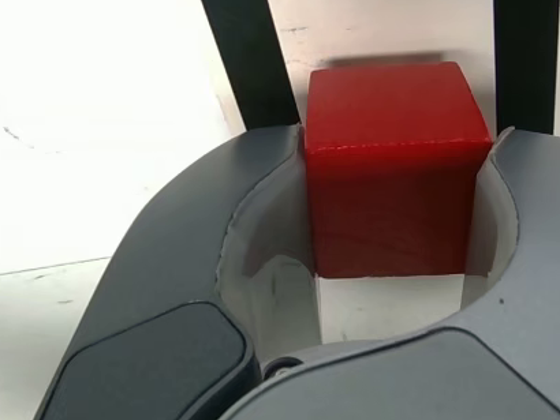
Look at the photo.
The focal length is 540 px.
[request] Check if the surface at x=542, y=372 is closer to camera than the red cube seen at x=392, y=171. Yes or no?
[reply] yes
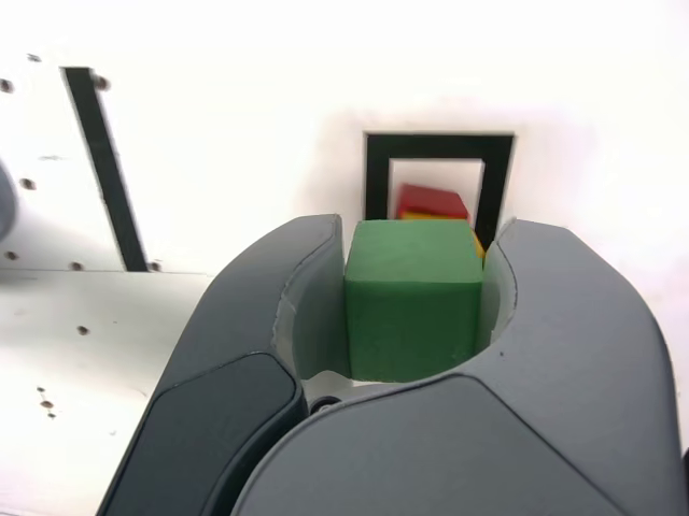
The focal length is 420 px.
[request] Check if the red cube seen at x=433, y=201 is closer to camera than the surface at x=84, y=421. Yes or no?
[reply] yes
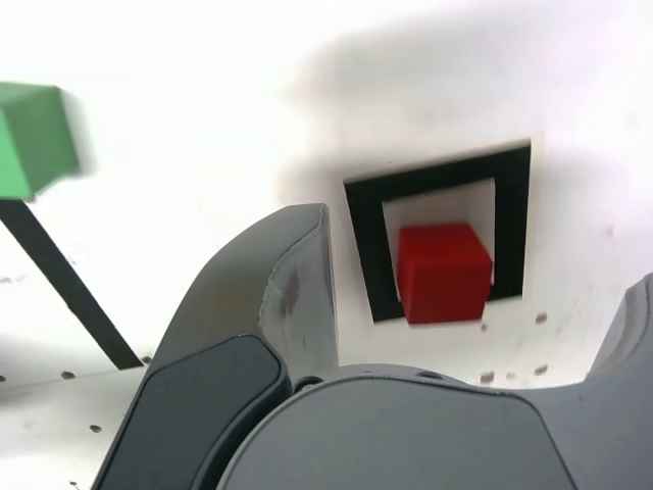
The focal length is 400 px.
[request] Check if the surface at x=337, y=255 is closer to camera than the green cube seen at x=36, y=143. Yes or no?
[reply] no
